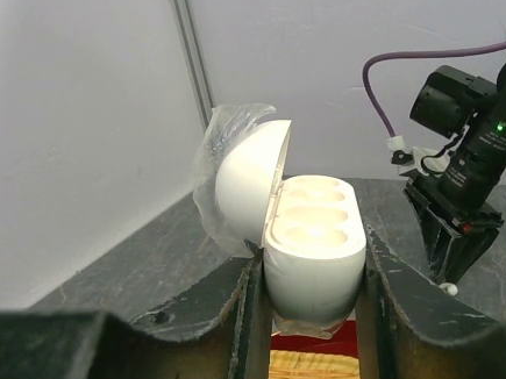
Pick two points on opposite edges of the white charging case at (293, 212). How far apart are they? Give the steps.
Physical span ≈ 5.5 cm
Edges: (251, 132), (348, 314)
Span in the image = √((348 − 251)² + (314 − 132)²) = 206 px
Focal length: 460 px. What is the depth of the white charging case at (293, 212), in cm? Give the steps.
Depth = focal length × physical span / span in the image = 460 × 5.5 / 206 = 12.3 cm
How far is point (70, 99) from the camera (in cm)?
72.8
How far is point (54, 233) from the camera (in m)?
0.714
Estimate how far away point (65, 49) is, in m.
0.715
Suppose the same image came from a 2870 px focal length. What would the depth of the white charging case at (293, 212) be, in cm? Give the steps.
Depth = focal length × physical span / span in the image = 2870 × 5.5 / 206 = 76.6 cm
